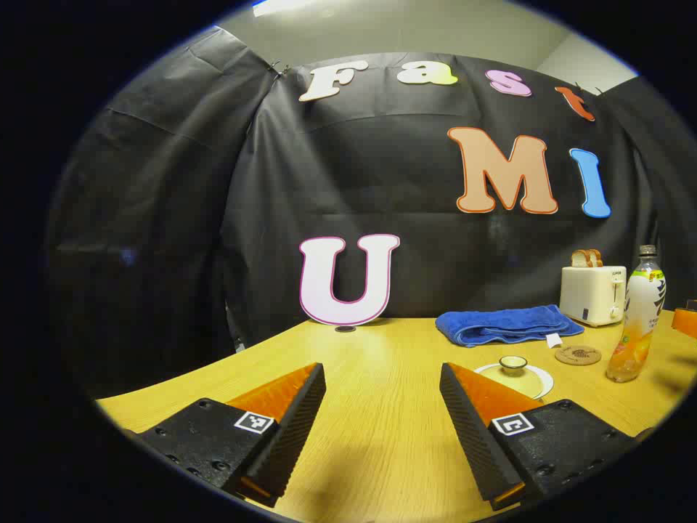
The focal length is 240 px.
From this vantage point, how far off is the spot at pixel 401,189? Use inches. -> 24
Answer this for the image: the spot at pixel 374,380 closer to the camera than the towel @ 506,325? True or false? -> True.
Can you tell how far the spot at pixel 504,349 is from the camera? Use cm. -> 32
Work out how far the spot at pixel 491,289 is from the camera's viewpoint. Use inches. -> 22
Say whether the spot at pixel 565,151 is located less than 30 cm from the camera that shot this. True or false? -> False.
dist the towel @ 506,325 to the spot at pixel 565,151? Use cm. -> 67
